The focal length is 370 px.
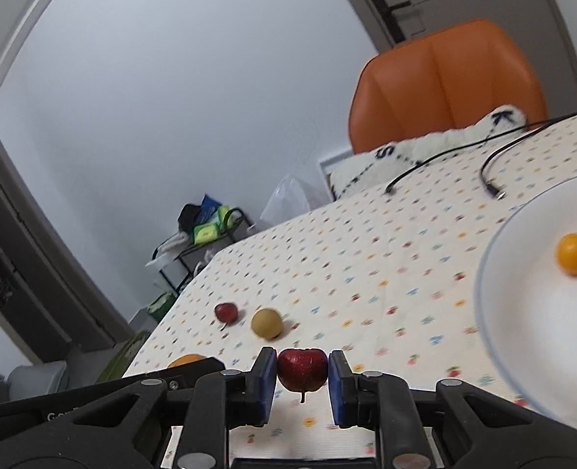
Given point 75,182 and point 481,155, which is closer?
point 481,155

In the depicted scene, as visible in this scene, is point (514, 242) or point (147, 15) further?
point (147, 15)

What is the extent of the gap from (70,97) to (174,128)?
83.4cm

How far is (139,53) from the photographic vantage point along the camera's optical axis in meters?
1.69

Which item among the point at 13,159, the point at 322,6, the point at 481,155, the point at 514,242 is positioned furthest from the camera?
the point at 13,159

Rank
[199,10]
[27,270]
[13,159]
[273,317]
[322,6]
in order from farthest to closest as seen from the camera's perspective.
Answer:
1. [27,270]
2. [13,159]
3. [199,10]
4. [322,6]
5. [273,317]

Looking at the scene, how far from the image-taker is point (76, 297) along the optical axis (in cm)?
253.3

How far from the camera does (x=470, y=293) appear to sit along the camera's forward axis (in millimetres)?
221

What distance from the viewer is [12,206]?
2.24m

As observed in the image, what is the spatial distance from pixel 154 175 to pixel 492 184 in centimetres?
202.4

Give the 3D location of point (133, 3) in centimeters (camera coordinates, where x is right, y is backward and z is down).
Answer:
(-83.0, -154.9, -125.2)

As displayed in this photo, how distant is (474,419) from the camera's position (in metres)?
0.06

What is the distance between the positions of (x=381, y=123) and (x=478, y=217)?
0.58 metres

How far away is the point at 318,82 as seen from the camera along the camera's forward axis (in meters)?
1.57

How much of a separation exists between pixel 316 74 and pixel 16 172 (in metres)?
2.22

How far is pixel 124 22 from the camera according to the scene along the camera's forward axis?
161.5cm

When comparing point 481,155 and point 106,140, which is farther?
point 106,140

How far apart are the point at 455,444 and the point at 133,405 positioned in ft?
0.25

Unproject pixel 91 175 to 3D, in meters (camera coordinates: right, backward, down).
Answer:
(-1.312, -2.181, -0.417)

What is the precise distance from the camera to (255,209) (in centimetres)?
198.9

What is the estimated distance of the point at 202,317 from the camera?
415 mm

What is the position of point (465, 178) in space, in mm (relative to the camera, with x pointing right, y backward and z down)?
(192, -366, -65)

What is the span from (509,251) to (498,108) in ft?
1.84
